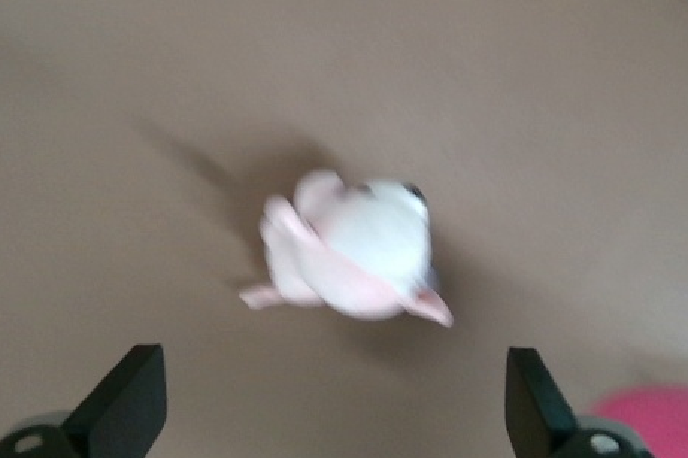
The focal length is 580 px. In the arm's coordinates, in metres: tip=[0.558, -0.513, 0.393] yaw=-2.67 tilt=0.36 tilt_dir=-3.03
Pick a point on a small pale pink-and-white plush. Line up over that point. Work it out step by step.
Small pale pink-and-white plush: pixel (348, 248)
Where the gripper would land: (217, 146)
Error right in the picture ≈ 0.075 m
Error up in the picture ≈ -0.054 m
Picture right, in the arm's axes = (cos(yaw), sin(yaw)) = (cos(-2.67), sin(-2.67)) = (-0.891, -0.454)
Picture up, in the arm's axes = (-sin(yaw), cos(yaw)) = (0.454, -0.891)
Move = error right × picture right + error up × picture up = 0.075 × (-0.891, -0.454) + (-0.054) × (0.454, -0.891) = (-0.091, 0.014) m
Goal = tip + move = (0.558, -0.513) + (-0.091, 0.014) = (0.467, -0.499) m
Length of the move = √((-0.091)² + 0.014²) = 0.092 m
Lined up before the move (within 0.02 m)? 0.092 ≥ 0.02, so no
